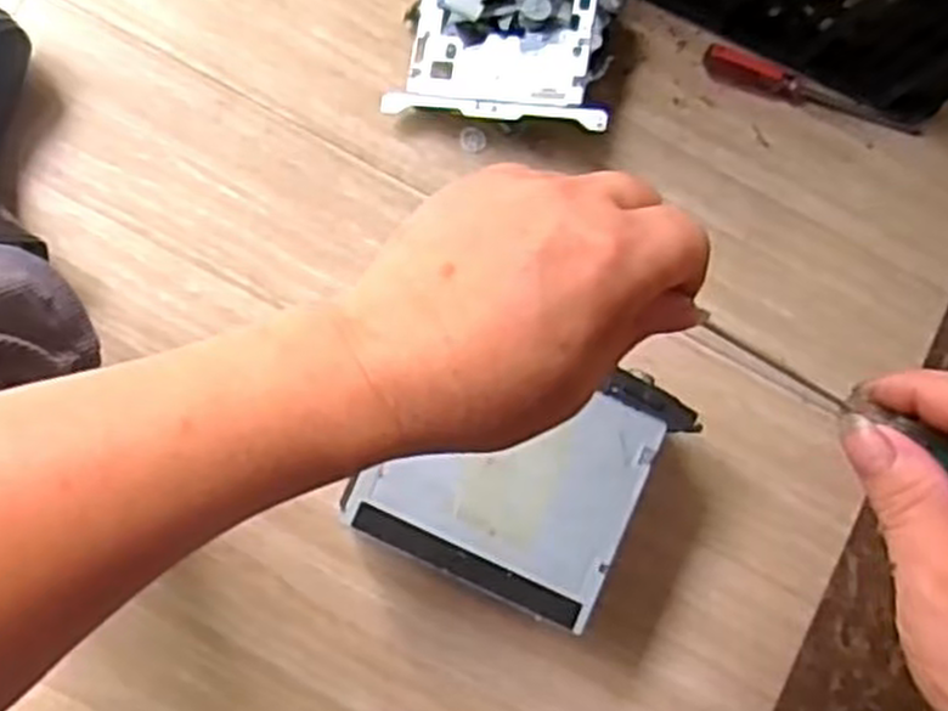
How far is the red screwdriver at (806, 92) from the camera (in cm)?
80.0
